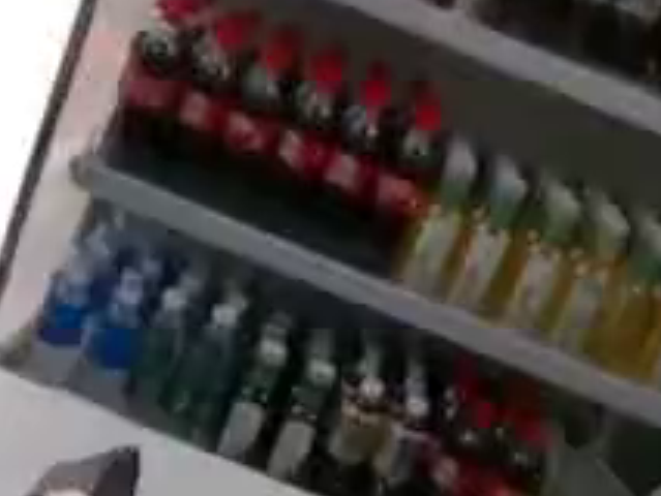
Compute the depth of the spot at (x=408, y=165) in camera coordinates. Use meters. Leave out the unit. Answer: 1.36
The spot at (x=408, y=125) is how far from the camera, in meters? Leave out the unit. Answer: 1.37
The spot at (x=209, y=54) — depth, in meters? Leave out the unit. Answer: 1.35
